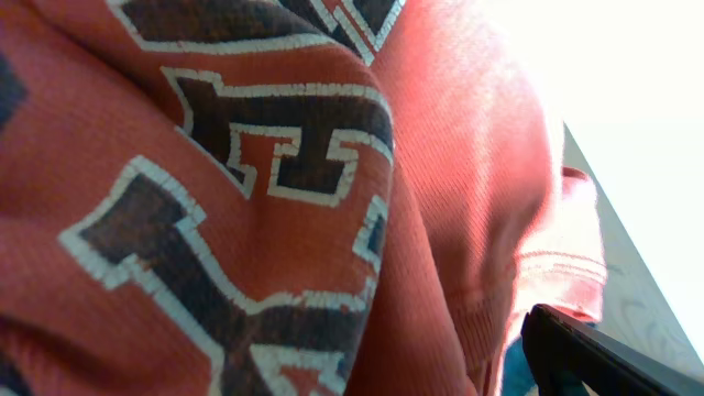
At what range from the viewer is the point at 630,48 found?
1.032 feet

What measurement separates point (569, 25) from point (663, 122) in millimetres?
150

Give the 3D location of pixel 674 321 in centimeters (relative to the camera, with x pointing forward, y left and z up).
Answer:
(71.0, -64.3, -24.7)

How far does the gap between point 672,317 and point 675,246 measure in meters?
0.288

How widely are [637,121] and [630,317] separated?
1.161 feet

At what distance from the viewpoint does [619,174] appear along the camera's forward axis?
44.8 centimetres

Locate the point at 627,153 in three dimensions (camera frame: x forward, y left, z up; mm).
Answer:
(414, -320, 53)

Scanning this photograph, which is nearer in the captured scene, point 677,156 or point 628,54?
point 628,54

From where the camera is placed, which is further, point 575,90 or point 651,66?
point 575,90

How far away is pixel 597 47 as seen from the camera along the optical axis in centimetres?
32.7

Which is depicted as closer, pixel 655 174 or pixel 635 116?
pixel 635 116

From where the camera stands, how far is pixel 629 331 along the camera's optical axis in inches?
21.77

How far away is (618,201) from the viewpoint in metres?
0.492

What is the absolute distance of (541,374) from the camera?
8.8 cm

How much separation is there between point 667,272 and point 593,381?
2.310 ft

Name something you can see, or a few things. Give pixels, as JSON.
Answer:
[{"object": "red T-shirt", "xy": [275, 198]}]

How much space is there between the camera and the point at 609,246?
1.664 feet

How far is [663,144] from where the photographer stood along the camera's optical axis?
15.05 inches
